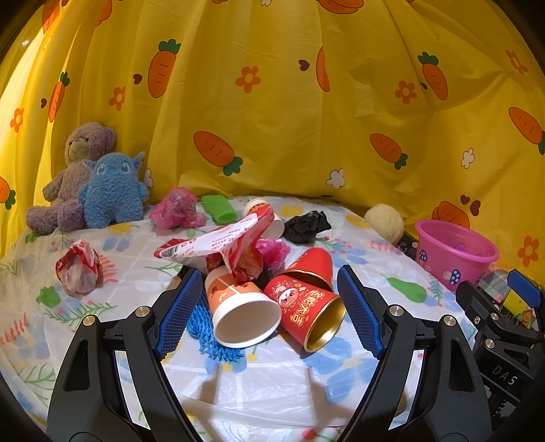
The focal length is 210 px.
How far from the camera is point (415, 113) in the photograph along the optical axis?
1.707 feet

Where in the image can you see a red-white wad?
(78, 265)

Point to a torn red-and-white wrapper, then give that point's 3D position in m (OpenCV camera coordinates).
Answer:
[225,243], at (-0.040, 0.024, 0.183)

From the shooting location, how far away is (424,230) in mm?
423

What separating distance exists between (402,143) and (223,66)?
2.085 feet

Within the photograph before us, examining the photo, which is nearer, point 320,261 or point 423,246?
point 320,261

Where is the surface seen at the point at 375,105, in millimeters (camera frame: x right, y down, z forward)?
(347, -368, 548)

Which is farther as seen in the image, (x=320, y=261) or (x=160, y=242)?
(x=160, y=242)

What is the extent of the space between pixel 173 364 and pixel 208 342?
49 mm

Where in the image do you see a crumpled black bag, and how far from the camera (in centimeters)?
(307, 226), 39.6 centimeters

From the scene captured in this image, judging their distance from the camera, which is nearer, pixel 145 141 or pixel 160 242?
pixel 160 242

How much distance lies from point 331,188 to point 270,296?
43.5cm

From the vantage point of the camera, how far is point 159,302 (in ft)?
0.256

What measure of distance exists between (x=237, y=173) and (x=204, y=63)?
353 mm

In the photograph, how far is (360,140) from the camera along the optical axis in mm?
600

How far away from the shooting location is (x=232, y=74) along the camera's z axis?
48.3 cm

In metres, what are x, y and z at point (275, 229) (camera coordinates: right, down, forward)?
(0.012, 0.025, 0.424)

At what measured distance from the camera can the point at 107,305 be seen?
0.206 meters

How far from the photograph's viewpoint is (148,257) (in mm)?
332

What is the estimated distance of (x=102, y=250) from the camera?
1.043 feet

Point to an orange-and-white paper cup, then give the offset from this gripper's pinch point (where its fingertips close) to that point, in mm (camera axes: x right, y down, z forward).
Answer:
(240, 313), offset (-27, 55, 46)

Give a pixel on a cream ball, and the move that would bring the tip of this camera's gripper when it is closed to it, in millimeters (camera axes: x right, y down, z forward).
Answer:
(383, 219), offset (337, -26, 419)
